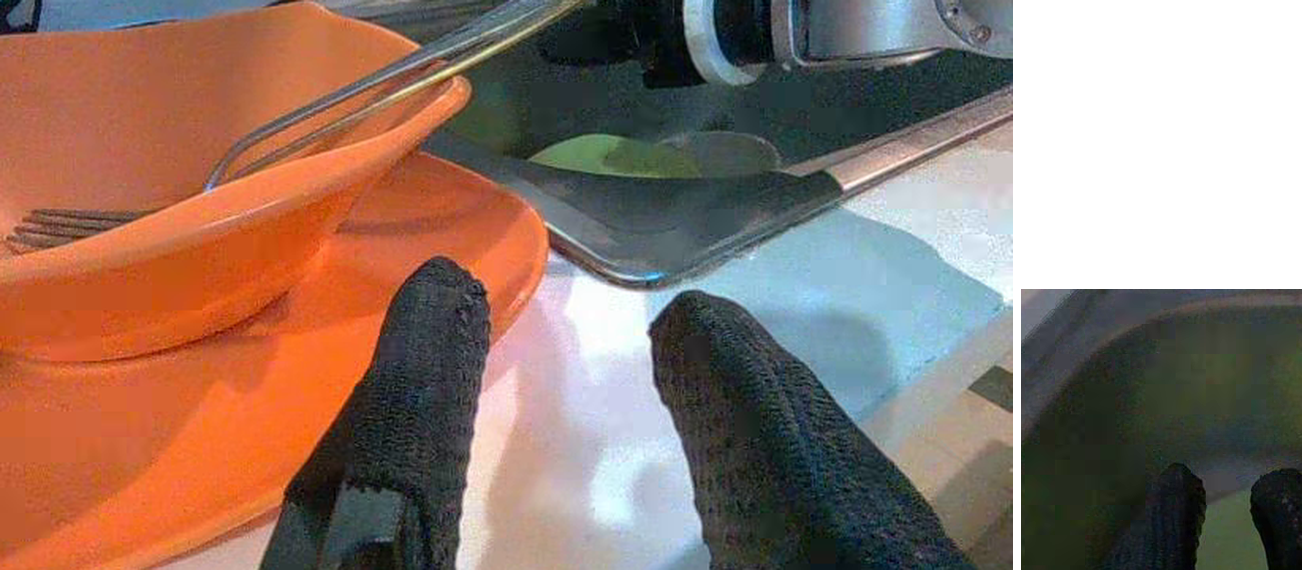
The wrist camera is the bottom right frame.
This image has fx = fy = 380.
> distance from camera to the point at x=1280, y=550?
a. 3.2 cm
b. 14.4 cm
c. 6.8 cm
c
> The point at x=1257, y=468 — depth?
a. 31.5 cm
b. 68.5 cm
a
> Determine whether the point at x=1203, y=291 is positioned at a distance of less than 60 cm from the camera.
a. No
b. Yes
b
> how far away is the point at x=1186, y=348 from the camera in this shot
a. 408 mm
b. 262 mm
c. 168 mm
b
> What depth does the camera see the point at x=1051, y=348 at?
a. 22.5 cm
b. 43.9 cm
a
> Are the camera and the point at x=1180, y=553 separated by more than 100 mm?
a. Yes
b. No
b
